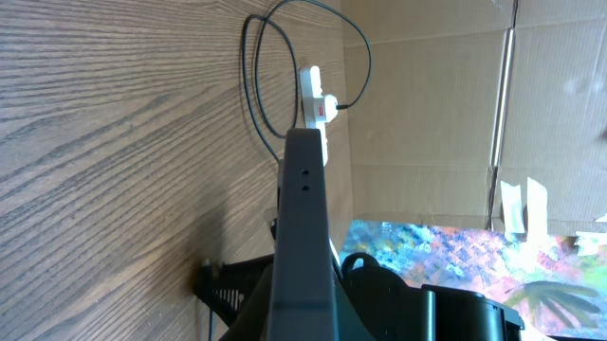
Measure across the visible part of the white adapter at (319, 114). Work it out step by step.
Physical span ≈ 6.4 cm
Opposite edges: (305, 116), (337, 113)
Apparent span = sqrt((337 - 305)^2 + (116 - 113)^2) = 32 px
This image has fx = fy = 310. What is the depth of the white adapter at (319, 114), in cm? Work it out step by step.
Depth = focal length * physical span / apparent span = 310 * 6.4 / 32 = 62.0 cm
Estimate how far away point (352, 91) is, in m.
0.97
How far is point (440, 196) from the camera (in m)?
0.99
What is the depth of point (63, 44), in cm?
19.7
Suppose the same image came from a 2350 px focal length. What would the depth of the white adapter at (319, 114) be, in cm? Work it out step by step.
Depth = focal length * physical span / apparent span = 2350 * 6.4 / 32 = 470.0 cm
